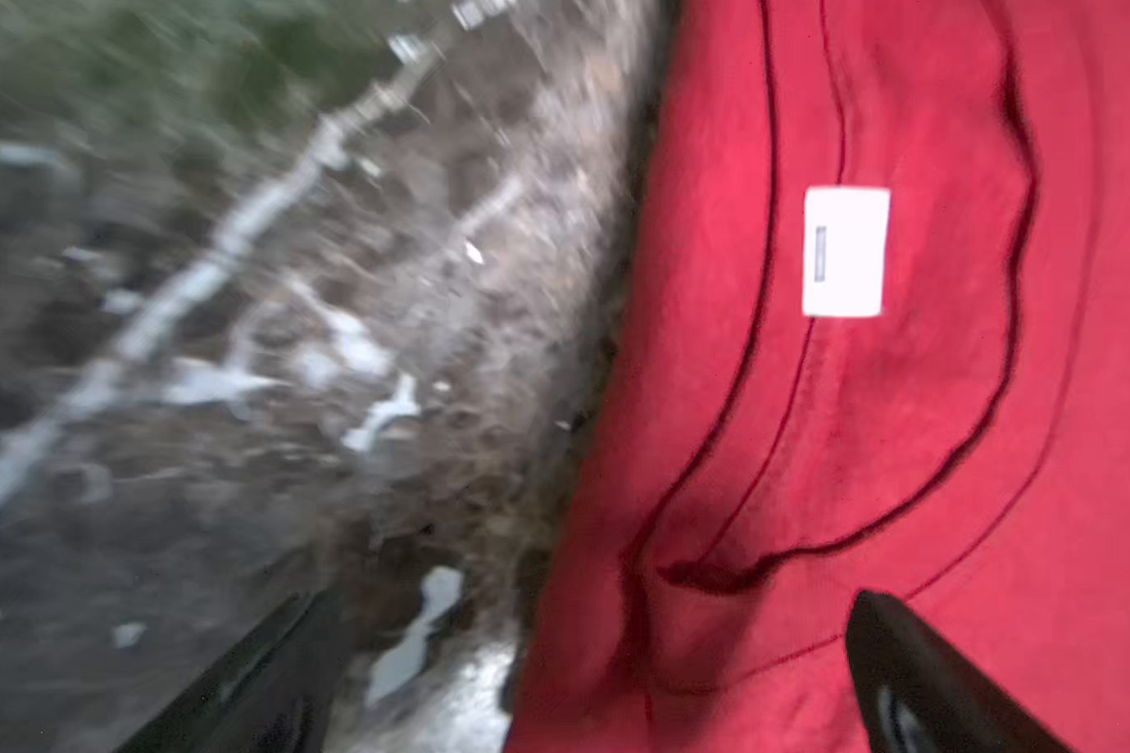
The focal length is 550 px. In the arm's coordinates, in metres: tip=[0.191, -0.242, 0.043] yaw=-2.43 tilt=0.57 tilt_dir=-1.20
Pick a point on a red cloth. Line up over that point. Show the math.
Red cloth: pixel (1066, 31)
Going straight down, the gripper lands at: (578, 582)
Offset right in the picture ≈ 0.110 m
Offset up in the picture ≈ 0.110 m
Picture right, in the arm's axes = (cos(yaw), sin(yaw)) = (cos(-2.43), sin(-2.43)) = (-0.757, -0.653)
Picture up, in the arm's axes = (-sin(yaw), cos(yaw)) = (0.653, -0.757)
Move = offset right * picture right + offset up * picture up = 0.110 * (-0.757, -0.653) + 0.110 * (0.653, -0.757) = (-0.011, -0.155) m
Target = tip + move = (0.191, -0.242) + (-0.011, -0.155) = (0.180, -0.397) m
Length of the move = sqrt((-0.011)^2 + (-0.155)^2) = 0.155 m
Already lined up (within 0.02 m)? 0.155 >= 0.02, so no
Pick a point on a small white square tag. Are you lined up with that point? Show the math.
Small white square tag: pixel (847, 212)
Going straight down, the gripper lands at: (578, 582)
Offset right in the picture ≈ 0.057 m
Offset up in the picture ≈ 0.069 m
Picture right, in the arm's axes = (cos(yaw), sin(yaw)) = (cos(-2.43), sin(-2.43)) = (-0.757, -0.653)
Picture up, in the arm's axes = (-sin(yaw), cos(yaw)) = (0.653, -0.757)
Move = offset right * picture right + offset up * picture up = 0.057 * (-0.757, -0.653) + 0.069 * (0.653, -0.757) = (0.002, -0.089) m
Target = tip + move = (0.191, -0.242) + (0.002, -0.089) = (0.193, -0.331) m
Length of the move = sqrt(0.002^2 + (-0.089)^2) = 0.089 m
Lined up (within 0.02 m)? 0.089 >= 0.02, so no
